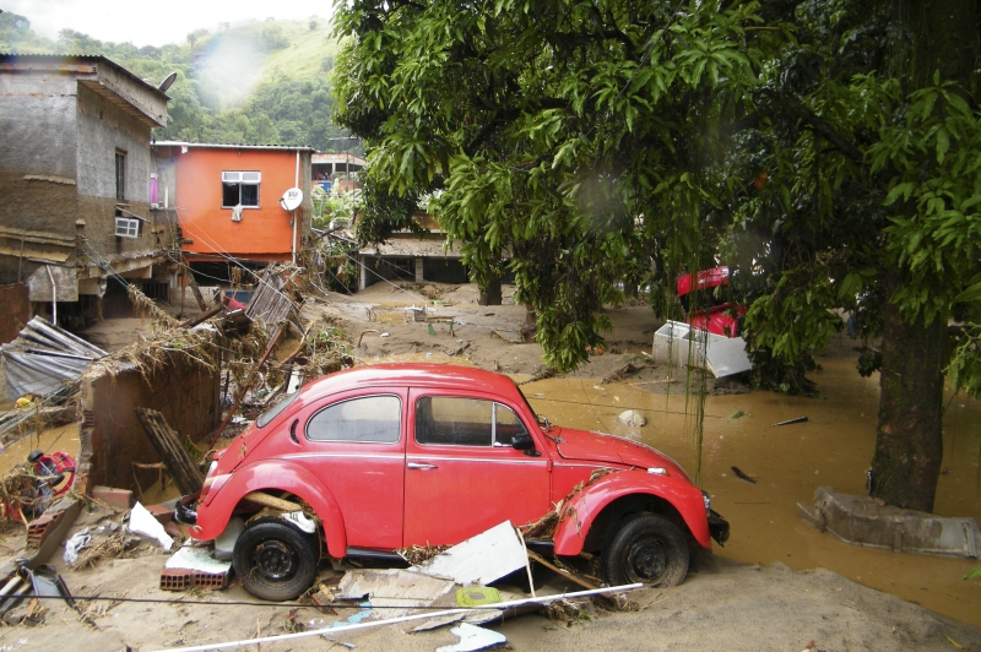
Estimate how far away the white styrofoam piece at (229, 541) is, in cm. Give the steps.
Edges: (237, 516), (219, 560)
True size: about 34.8 cm
Size in the image = sqrt((237 - 219)^2 + (560 - 516)^2) = 48 px
Focal length: about 720 px
Distance = focal length * true size / size in the image = 720 * 34.8 / 48 = 522.0 cm
